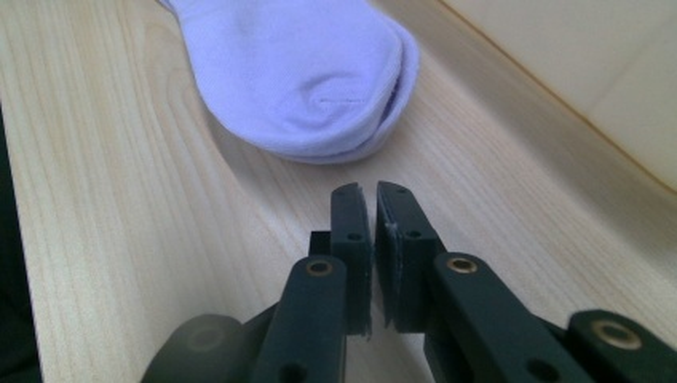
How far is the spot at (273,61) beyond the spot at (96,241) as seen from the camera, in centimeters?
About 2.5 cm.
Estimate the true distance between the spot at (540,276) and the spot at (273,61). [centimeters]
About 12.5 cm apart.
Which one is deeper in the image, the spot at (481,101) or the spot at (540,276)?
The spot at (481,101) is more distant.
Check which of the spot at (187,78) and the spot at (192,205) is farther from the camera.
The spot at (187,78), I'd say.
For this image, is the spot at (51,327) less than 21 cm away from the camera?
yes
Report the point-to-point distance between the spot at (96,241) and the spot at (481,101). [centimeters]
About 15.2 cm apart.
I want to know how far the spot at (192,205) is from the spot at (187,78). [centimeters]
Roughly 6.3 cm.
